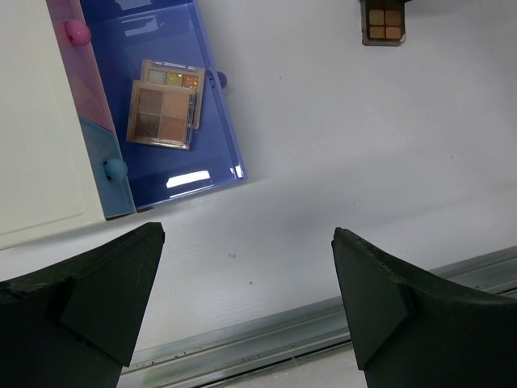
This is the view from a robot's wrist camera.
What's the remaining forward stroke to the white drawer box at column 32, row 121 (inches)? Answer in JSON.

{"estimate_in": 3.4}

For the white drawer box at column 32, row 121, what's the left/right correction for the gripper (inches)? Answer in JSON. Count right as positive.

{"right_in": -5.7}

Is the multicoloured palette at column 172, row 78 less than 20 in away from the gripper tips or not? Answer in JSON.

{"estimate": true}

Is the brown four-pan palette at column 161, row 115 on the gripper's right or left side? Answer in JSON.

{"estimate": "left"}

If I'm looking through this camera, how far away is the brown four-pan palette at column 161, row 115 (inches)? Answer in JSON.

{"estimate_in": 13.7}

